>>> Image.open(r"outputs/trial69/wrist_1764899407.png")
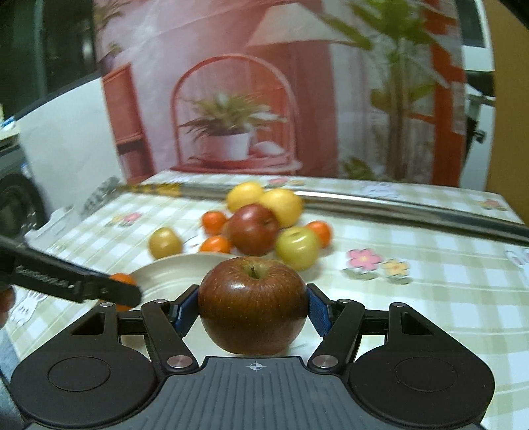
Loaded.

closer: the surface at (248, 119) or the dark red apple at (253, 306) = dark red apple at (253, 306)
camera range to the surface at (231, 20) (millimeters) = 504
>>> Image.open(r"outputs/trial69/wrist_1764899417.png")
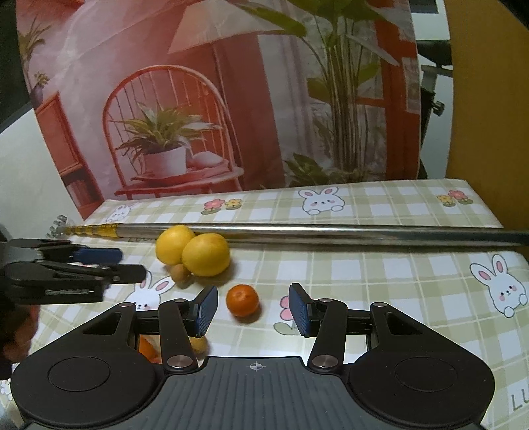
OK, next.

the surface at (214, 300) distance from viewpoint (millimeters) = 133
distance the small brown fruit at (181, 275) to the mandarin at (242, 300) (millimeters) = 102
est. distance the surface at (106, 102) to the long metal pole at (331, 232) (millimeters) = 704
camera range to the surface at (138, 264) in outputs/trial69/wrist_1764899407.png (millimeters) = 314
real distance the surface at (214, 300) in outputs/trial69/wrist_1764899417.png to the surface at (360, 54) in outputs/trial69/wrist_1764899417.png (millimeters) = 594
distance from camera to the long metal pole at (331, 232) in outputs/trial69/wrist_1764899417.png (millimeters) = 301
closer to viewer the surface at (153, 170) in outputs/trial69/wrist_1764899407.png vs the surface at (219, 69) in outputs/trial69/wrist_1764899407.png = surface at (219, 69) in outputs/trial69/wrist_1764899407.png
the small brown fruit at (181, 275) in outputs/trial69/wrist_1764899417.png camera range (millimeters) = 307
